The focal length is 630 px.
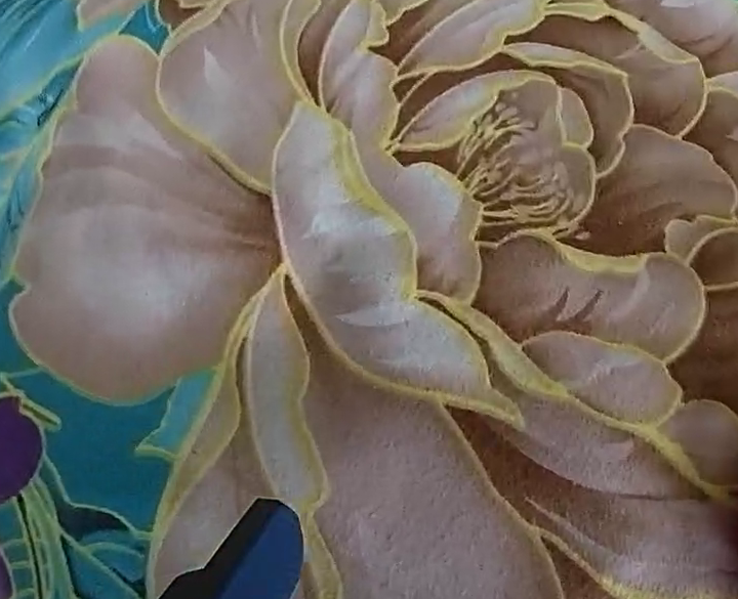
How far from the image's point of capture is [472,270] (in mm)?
154

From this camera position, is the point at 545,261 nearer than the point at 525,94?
Yes

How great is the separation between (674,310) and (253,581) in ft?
0.385

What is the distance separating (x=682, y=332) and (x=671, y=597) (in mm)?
66

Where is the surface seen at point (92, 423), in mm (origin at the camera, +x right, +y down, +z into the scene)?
(-71, 29, 145)

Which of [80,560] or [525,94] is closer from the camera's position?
[80,560]

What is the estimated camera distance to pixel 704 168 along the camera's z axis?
163 mm

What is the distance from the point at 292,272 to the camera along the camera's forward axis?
0.157 metres

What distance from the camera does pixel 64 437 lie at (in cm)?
14.4

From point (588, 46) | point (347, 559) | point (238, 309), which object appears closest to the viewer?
point (347, 559)

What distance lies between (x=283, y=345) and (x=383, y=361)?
0.025 meters

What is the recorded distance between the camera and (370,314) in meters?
0.152

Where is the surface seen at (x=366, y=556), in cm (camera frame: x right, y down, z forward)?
(-0.3, 5.7, 13.3)

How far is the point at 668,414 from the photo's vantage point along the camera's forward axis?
136 millimetres

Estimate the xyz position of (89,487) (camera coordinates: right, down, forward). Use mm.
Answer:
(-71, 43, 140)

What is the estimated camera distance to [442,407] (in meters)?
0.143

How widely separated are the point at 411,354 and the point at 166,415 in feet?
0.203

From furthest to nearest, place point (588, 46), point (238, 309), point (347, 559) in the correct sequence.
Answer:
point (588, 46) > point (238, 309) > point (347, 559)

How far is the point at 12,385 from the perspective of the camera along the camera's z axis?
5.87 inches

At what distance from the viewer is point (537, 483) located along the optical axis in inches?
5.27

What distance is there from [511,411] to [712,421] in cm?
5.0

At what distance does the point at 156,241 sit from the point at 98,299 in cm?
2.2

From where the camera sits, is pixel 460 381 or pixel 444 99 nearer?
pixel 460 381
